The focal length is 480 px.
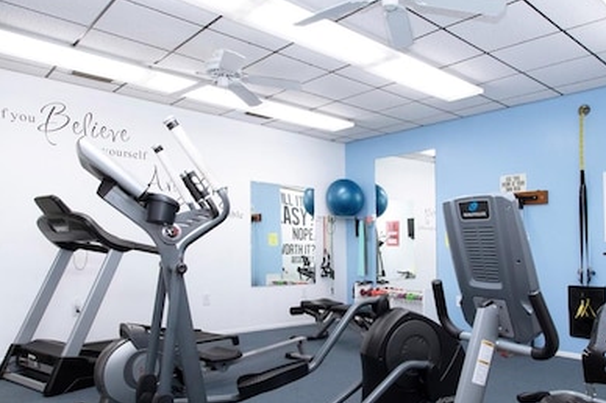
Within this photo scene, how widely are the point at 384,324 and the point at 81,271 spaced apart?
3819mm

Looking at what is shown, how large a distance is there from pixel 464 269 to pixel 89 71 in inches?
173

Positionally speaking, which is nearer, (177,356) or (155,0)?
(177,356)

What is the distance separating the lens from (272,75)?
4.95 metres

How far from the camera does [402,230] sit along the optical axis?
8437mm

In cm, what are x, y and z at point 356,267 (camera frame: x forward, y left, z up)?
(740, -86, -105)

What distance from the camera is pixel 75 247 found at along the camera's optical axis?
4.47 metres

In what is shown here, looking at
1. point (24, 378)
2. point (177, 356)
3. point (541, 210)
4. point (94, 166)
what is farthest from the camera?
point (541, 210)

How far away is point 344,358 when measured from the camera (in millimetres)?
4942

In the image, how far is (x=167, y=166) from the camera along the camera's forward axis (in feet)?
10.2

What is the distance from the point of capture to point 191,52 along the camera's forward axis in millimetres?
4407

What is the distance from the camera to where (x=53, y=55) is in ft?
15.0

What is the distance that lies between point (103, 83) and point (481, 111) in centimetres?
432

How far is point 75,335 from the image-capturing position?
13.3ft

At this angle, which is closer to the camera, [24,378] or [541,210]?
[24,378]

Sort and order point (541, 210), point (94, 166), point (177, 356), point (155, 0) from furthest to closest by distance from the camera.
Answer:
point (541, 210) → point (155, 0) → point (177, 356) → point (94, 166)

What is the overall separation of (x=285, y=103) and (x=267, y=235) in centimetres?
189

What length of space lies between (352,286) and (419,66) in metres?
3.94

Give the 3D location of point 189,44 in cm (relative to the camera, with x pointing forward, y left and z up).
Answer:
(425, 92, 129)

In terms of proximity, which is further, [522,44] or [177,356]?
[522,44]

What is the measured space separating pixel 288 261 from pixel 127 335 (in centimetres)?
358

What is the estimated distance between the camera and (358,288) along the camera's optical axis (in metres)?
6.85

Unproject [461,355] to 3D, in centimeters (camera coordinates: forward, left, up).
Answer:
(271, -94, -91)
